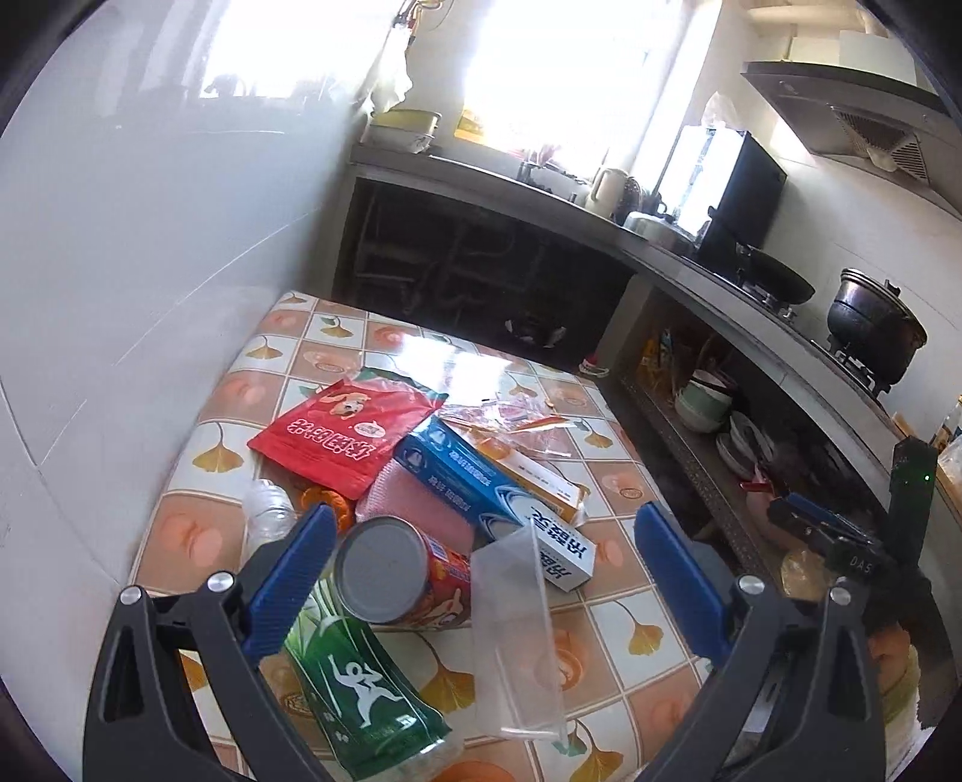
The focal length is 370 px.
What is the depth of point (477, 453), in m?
0.33
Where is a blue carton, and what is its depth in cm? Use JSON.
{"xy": [481, 488], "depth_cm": 29.5}
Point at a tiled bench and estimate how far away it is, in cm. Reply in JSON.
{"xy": [625, 656], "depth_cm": 25.8}
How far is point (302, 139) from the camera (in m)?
0.43
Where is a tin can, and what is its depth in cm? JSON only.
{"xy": [397, 572], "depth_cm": 18.0}
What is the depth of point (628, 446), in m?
0.55
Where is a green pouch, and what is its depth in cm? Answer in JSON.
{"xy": [361, 680], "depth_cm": 14.6}
